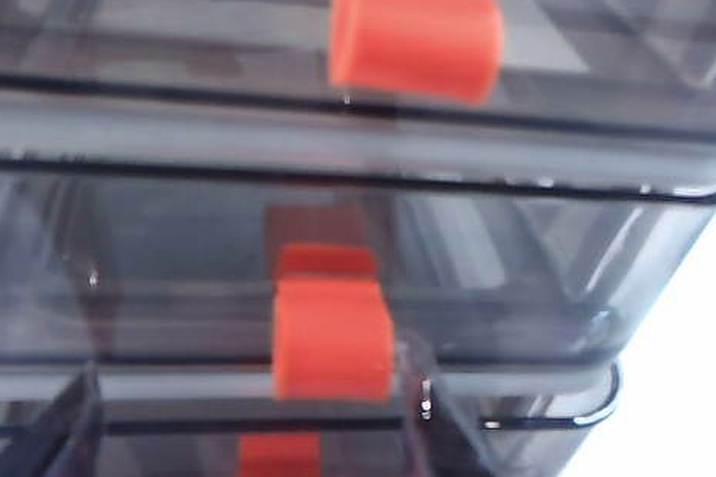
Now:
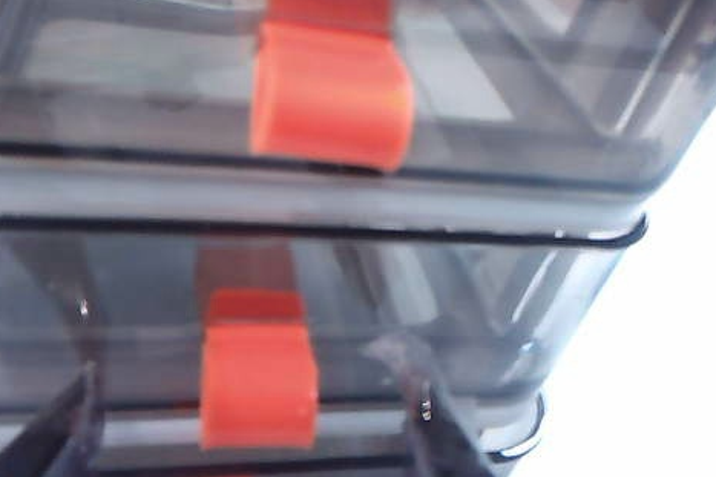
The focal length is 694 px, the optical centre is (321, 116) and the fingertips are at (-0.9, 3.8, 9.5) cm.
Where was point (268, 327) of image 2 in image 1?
[341, 282]
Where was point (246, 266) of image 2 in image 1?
[316, 223]
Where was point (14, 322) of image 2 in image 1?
[87, 275]
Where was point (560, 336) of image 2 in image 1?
[640, 302]
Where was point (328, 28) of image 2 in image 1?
out of view
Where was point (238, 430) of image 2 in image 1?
[312, 382]
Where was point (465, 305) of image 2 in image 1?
[536, 271]
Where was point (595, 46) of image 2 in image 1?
[679, 2]
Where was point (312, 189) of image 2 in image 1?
[387, 136]
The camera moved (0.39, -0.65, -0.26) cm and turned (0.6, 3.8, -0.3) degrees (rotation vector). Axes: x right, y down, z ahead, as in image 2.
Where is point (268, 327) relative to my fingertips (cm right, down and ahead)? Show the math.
In image 1: (341, 282)
Lens distortion: small
Corrected for the turn = (341, 282) rotated by (-0.6, -3.8, 0.3) degrees = (294, 290)
Parallax in y = 290 - 327 = -37 px
Pixels from centre = 290 - 116 = 174 px
Depth = (focal length * move down - pixels from centre * move ahead) / parallax = (694 * (-0.65) - 174 * (-0.26)) / (-37) = (-451.1 - (-45.24)) / (-37) = -405.86 / (-37) = 11.0 cm
Right of the camera = (x - centre x) * depth / focal length = (268 - 321) * 11.0 / 694 = -0.8 cm
Down from the camera = (y - centre y) * depth / focal length = (327 - 116) * 11.0 / 694 = 3.3 cm
Offset = (right, down, depth) - fingertips = (-0.8, 3.3, 11.0) - (-0.9, 3.8, 9.5) = (0.1, -0.5, 1.5) cm
If I closed now, would that point be between the fingertips? no
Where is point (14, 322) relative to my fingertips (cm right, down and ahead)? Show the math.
In image 1: (87, 275)
Lens distortion: small
Corrected for the turn = (87, 275) rotated by (-0.6, -3.8, 0.3) degrees = (33, 285)
Parallax in y = 285 - 322 = -37 px
Pixels from centre = 285 - 116 = 169 px
Depth = (focal length * move down - pixels from centre * move ahead) / parallax = (694 * (-0.65) - 169 * (-0.26)) / (-37) = (-451.1 - (-43.94)) / (-37) = -407.16 / (-37) = 11.0 cm
Right of the camera = (x - centre x) * depth / focal length = (14 - 321) * 11.0 / 694 = -4.9 cm
Down from the camera = (y - centre y) * depth / focal length = (322 - 116) * 11.0 / 694 = 3.3 cm
Offset = (right, down, depth) - fingertips = (-4.9, 3.3, 11.0) - (-0.9, 3.8, 9.5) = (-4.0, -0.5, 1.5) cm
If I closed now, would that point be between the fingertips? no
